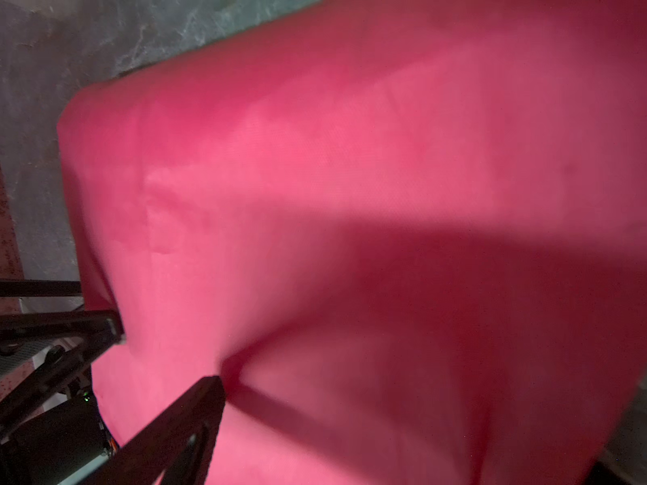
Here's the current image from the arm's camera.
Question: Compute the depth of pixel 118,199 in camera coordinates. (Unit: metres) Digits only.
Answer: 0.116

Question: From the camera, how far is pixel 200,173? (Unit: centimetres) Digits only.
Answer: 8.8

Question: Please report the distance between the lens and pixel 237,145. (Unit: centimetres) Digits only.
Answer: 7.9

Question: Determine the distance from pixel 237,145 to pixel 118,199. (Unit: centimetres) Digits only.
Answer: 7.0

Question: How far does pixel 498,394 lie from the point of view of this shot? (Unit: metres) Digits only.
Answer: 0.074

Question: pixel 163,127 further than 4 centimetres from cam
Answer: yes

